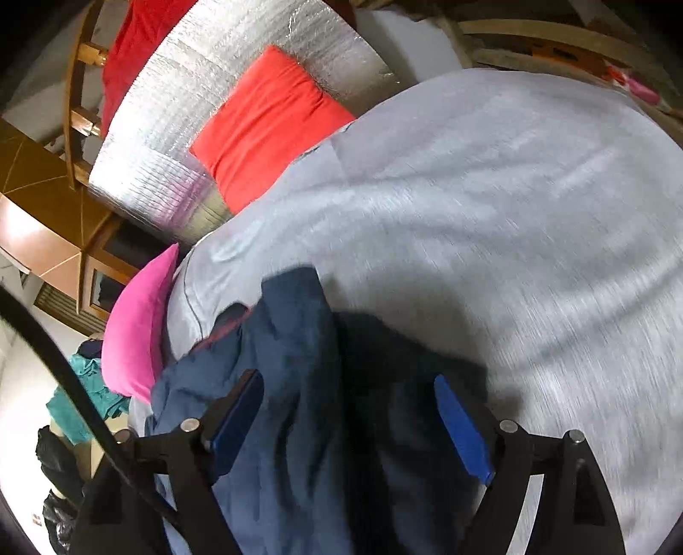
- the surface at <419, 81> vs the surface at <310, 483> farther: The surface at <419, 81>
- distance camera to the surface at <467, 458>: 7.1 cm
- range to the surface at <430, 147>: 22.9 cm
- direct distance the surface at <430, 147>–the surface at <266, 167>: 43.1 cm
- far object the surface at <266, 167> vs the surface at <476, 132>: The surface at <266, 167>
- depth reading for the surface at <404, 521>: 8.1 cm
